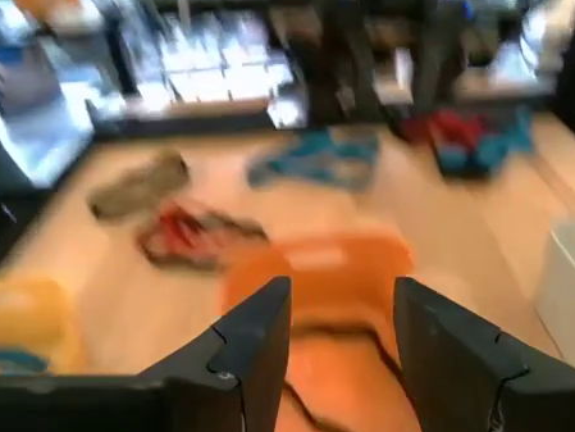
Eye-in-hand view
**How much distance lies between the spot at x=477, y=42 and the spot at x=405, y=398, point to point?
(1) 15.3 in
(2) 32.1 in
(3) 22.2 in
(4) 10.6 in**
(4)

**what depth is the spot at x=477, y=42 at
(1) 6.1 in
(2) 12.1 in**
(2)

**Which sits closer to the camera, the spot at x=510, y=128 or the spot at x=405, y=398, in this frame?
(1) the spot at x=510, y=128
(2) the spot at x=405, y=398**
(2)

